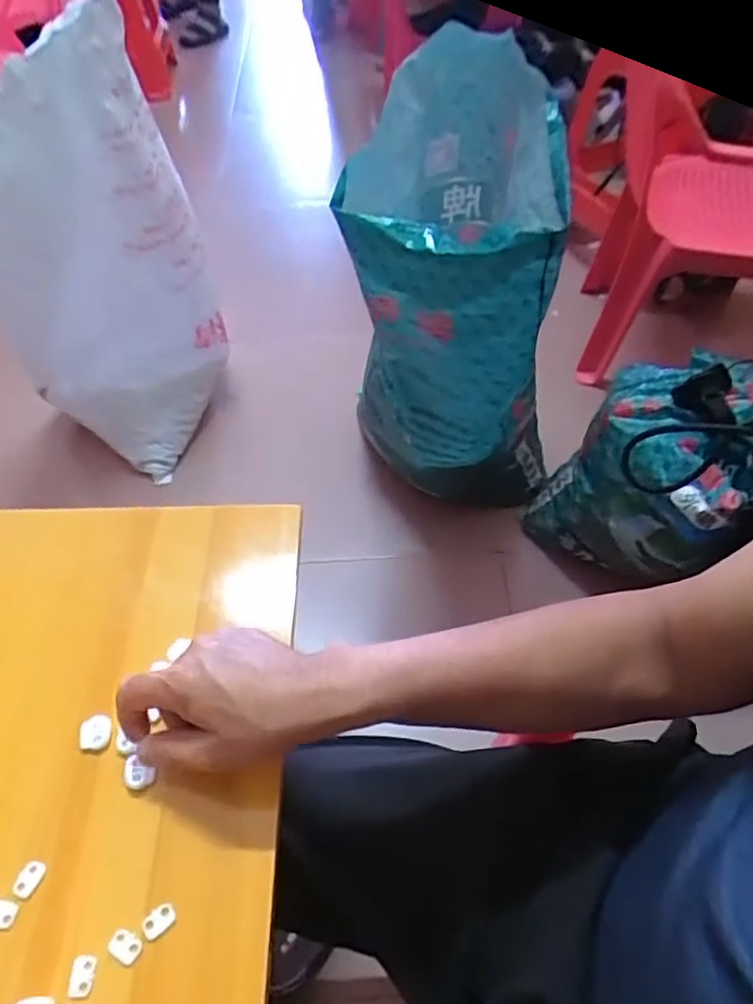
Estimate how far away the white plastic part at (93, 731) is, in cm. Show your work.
Endpoints: (95, 714), (95, 752)
Physical span ≈ 2.6 cm
Span in the image = 752 − 714 = 38 px
Focal length ≈ 670 px
Distance from the camera = focal length × physical span ÷ span in the image = 670 × 2.6 ÷ 38 = 45.8 cm
